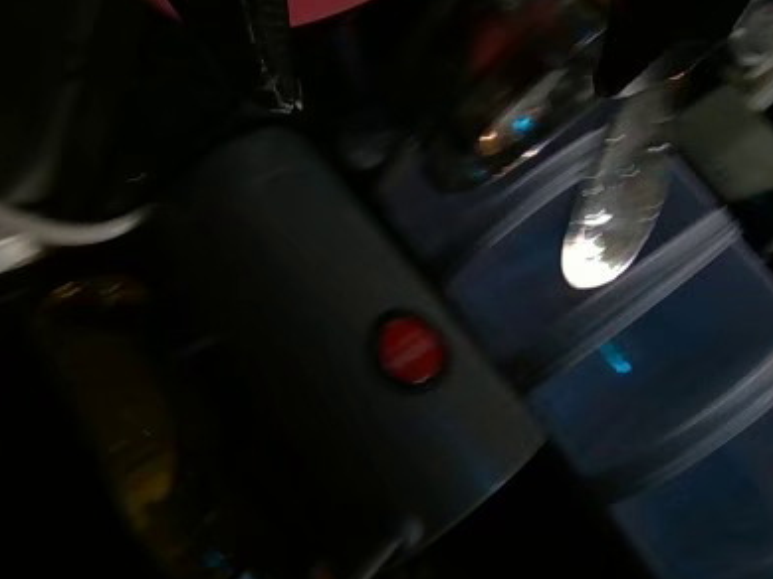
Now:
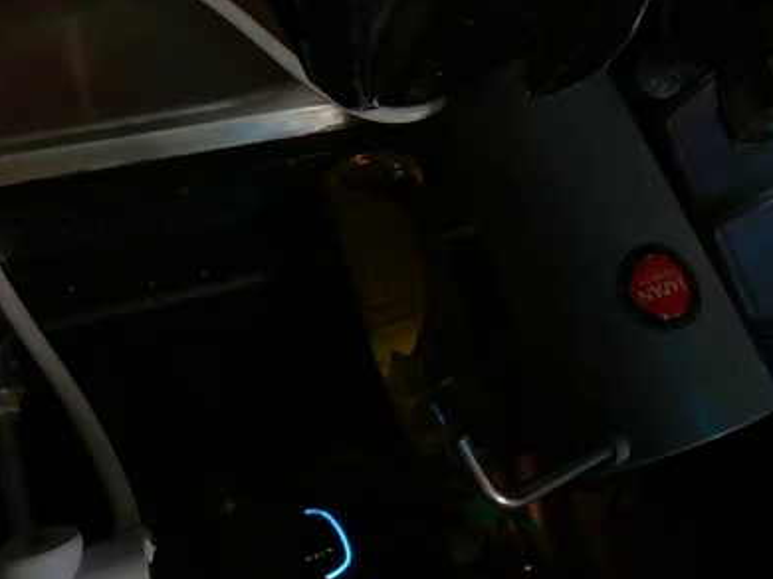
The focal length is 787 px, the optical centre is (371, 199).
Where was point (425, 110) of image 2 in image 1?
[129, 220]
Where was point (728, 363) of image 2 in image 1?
[489, 411]
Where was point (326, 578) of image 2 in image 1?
out of view
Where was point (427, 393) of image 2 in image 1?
[193, 535]
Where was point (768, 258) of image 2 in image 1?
[496, 301]
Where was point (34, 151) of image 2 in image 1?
out of view
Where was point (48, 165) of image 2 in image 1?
out of view
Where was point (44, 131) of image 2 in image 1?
out of view
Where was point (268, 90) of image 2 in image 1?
out of view
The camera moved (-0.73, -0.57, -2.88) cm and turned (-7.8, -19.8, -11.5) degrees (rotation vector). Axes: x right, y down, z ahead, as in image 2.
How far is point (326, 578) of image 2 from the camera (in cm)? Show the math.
In image 1: out of view, so can't triangulate
Depth ≈ 52.8 cm
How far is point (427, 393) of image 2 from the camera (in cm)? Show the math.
In image 1: (193, 535)
Lens distortion: small
Corrected for the turn = (193, 535) rotated by (7.8, 19.8, 11.5) degrees = (420, 395)
Parallax in x = 420 − 427 = -7 px, too small to triangulate
Depth ≈ 53.0 cm
